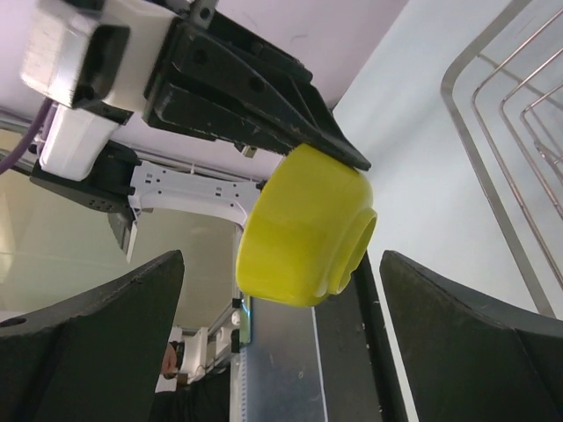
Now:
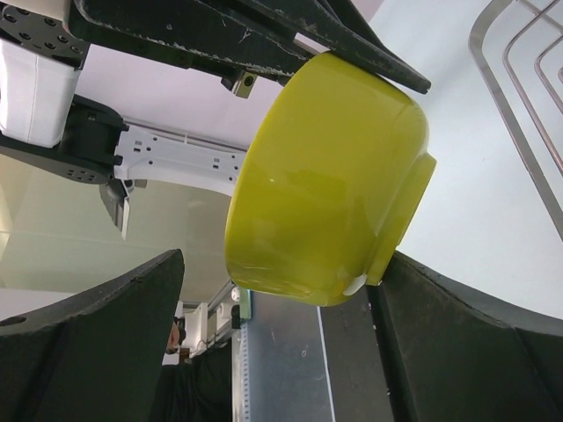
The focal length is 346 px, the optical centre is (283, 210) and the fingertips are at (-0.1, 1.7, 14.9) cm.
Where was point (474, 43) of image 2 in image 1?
[445, 90]
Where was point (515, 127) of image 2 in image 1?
[478, 162]
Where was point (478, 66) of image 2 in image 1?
[449, 110]
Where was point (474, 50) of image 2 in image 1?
[445, 96]
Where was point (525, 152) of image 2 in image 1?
[487, 184]
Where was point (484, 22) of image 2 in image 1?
[452, 74]
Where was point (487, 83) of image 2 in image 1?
[455, 125]
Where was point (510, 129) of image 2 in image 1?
[474, 164]
